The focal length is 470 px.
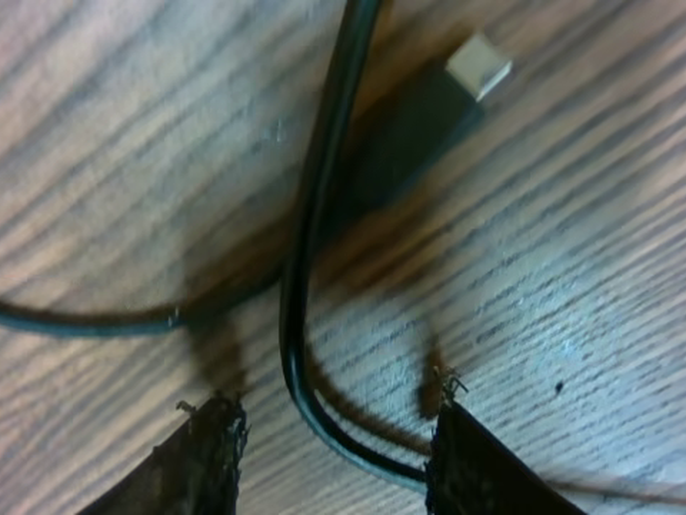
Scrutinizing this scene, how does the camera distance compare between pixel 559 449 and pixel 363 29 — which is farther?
pixel 559 449

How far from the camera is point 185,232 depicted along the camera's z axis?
3.45 inches

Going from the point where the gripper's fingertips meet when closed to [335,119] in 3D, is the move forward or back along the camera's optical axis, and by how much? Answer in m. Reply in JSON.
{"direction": "back", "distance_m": 0.020}

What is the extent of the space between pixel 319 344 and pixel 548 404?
51 mm

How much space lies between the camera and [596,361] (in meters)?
0.094

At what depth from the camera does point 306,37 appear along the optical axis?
0.073m

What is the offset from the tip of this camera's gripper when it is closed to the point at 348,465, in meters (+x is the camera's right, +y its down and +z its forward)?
(0.001, 0.015, 0.014)

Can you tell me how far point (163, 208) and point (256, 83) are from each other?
0.095 feet

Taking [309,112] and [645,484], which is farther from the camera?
[645,484]

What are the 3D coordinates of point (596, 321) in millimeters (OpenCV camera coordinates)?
(50, 12, 90)

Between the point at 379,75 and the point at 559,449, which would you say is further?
the point at 559,449

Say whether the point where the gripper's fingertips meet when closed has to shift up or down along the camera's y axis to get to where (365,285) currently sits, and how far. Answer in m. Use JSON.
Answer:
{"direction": "up", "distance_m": 0.029}

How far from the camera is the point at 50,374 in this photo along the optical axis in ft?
0.339

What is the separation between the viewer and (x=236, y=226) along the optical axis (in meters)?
0.086

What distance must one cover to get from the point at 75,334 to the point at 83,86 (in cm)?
5.1

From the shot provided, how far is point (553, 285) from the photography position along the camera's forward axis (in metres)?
0.088

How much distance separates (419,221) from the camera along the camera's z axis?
84mm

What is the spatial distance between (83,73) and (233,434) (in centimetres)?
6.9

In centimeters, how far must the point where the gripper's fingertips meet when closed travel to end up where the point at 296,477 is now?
2.7

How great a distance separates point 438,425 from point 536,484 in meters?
0.033

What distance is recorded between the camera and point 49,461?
0.375ft

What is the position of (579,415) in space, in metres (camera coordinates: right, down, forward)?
(0.051, 0.034, 0.099)

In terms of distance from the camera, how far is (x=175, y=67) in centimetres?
7.6

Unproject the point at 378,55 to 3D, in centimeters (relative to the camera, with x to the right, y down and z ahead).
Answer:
(0.6, -3.2, 7.3)

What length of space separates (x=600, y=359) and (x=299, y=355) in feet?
0.200
